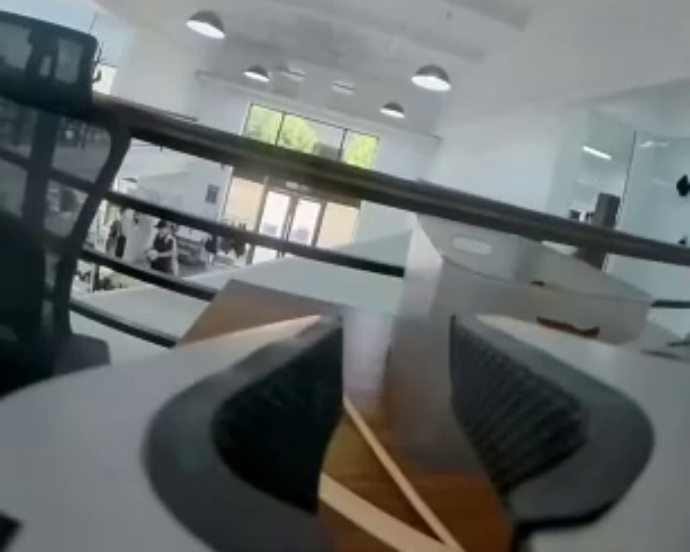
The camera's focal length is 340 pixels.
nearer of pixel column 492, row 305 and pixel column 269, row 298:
Pixel column 492, row 305.
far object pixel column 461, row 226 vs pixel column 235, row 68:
Pixel column 235, row 68.
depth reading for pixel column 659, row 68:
1.55 metres.
